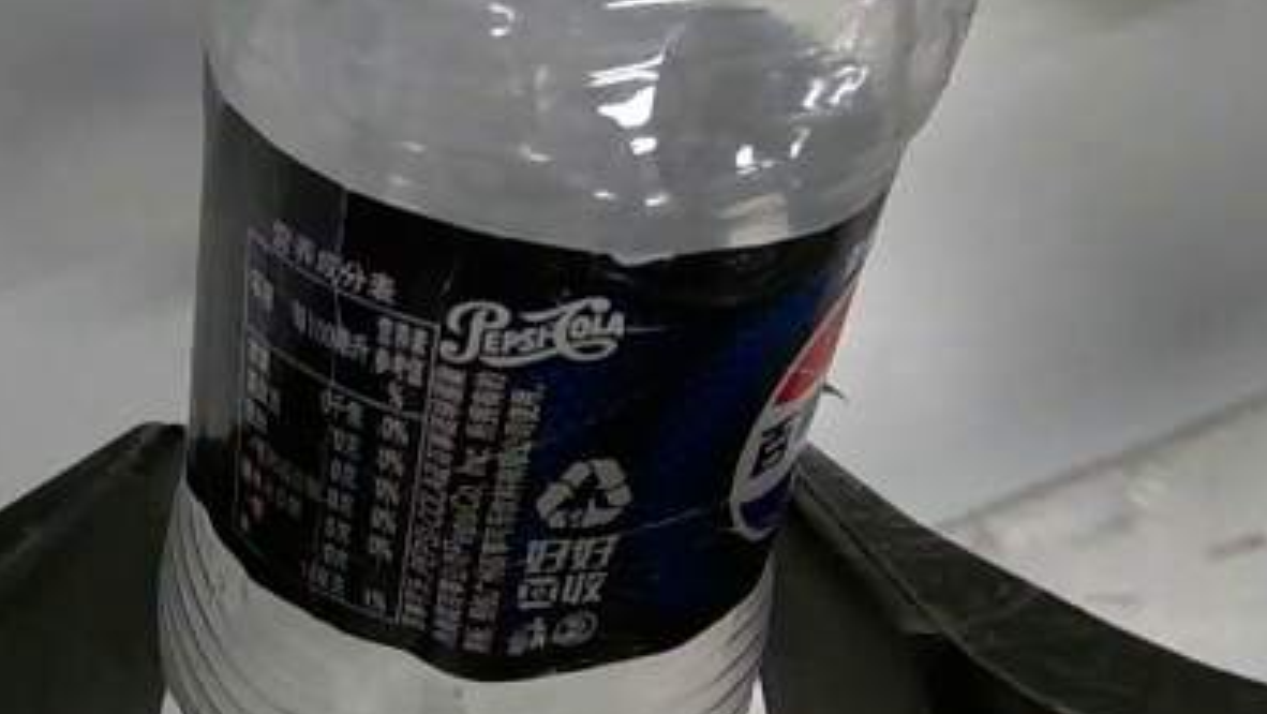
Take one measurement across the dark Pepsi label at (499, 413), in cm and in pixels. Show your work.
True span ≈ 5.5 cm
Edges: (197, 364), (796, 463)
Span in the image = √((796 - 197)² + (463 - 364)²) = 607 px
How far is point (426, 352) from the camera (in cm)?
9.7
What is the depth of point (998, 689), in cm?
7.2
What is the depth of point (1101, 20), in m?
0.210
